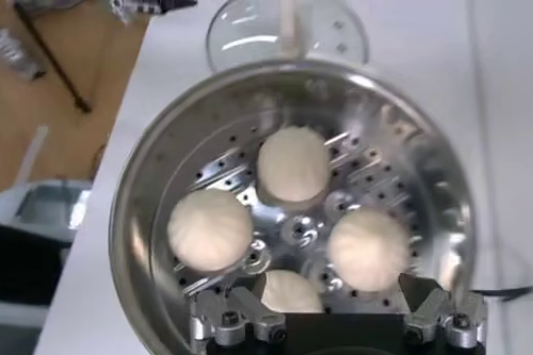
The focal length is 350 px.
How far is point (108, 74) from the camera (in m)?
1.472
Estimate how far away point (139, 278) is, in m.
0.283
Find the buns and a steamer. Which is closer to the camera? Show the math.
Buns: at (293, 165), depth ≈ 33.6 cm
Steamer: at (132, 214), depth ≈ 29.4 cm
Comparison: 29.4 < 33.6
Closer: steamer
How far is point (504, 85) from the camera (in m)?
0.619
